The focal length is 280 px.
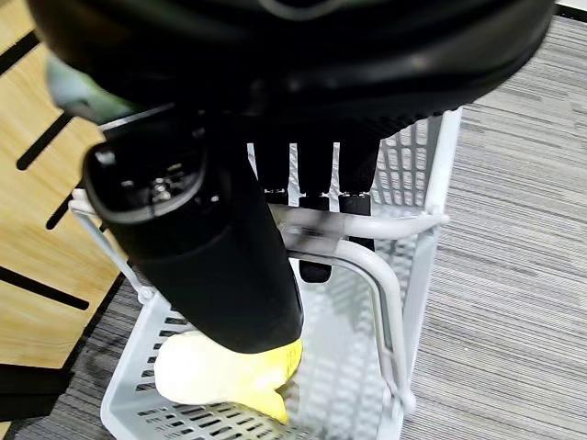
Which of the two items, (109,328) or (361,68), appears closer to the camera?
(361,68)

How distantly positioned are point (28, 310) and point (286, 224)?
527 millimetres

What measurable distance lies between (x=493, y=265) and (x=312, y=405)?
0.587 metres

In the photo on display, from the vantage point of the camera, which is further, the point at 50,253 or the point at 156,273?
the point at 50,253

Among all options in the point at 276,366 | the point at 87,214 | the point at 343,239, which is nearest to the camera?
the point at 343,239

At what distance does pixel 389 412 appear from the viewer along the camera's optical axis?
22.9 cm

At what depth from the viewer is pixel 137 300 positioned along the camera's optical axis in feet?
2.067

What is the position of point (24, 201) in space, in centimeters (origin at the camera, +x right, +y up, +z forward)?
(-37.6, 2.6, 38.5)

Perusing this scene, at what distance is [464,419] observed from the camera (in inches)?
20.40

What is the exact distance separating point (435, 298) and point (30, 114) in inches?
31.46

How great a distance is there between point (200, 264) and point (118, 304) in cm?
70.4

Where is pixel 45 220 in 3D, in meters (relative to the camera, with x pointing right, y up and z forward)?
(-0.377, -0.002, 0.419)

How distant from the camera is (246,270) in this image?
68mm

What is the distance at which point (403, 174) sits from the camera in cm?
36.5

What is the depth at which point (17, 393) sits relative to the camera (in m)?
0.428

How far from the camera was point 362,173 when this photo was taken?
0.389 ft

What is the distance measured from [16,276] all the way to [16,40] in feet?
1.025

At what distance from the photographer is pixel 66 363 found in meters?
0.544

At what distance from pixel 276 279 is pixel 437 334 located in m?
0.653

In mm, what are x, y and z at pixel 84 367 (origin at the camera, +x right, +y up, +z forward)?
(-429, -305, 559)

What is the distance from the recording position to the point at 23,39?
344mm

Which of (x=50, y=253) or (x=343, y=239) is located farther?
(x=50, y=253)

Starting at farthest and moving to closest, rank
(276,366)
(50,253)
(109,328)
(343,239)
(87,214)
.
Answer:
(109,328), (50,253), (276,366), (87,214), (343,239)
